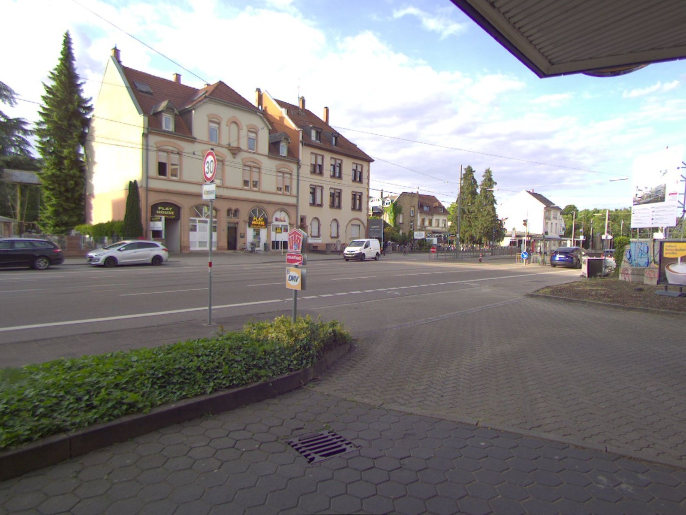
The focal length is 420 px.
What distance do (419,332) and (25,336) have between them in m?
6.66

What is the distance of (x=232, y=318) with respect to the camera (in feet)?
29.3

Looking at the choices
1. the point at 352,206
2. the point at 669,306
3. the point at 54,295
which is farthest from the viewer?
the point at 352,206

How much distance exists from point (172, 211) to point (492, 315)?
31.2 meters

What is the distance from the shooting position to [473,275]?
70.5 ft

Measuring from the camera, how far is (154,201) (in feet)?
111

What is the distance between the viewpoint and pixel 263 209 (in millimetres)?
41838

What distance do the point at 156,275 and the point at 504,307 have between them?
13.1 metres

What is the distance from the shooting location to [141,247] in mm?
25505

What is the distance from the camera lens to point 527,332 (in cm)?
784

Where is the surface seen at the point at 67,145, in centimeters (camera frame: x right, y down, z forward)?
(-2499, -972, 3885)

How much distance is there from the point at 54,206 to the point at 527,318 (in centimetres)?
4400

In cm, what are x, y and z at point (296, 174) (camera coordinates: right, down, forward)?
(-488, -841, 4449)

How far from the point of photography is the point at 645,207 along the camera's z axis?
58.7 ft

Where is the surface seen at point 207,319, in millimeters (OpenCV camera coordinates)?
(-2746, 1214, 8603)

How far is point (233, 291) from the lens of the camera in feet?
43.2

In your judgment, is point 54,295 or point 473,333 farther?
point 54,295

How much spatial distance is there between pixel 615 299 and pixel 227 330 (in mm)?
9827

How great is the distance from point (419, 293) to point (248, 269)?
31.6 ft

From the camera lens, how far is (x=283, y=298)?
12.4 metres

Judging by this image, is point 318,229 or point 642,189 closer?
point 642,189

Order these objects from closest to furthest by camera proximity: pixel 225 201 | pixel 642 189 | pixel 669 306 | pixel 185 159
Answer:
pixel 669 306
pixel 642 189
pixel 185 159
pixel 225 201

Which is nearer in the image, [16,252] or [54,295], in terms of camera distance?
[54,295]
